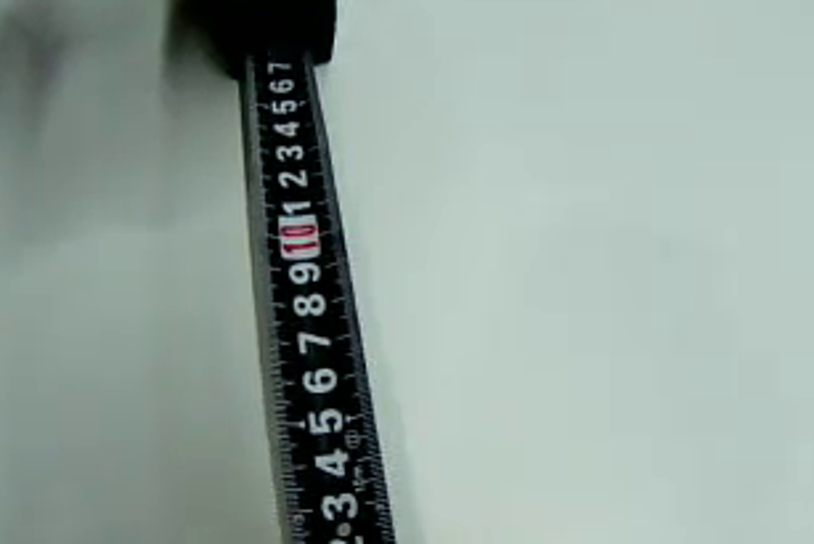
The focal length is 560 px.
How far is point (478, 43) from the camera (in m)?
0.185
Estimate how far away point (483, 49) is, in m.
0.184
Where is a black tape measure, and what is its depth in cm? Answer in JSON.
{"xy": [330, 465], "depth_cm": 12.2}
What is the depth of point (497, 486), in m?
0.134
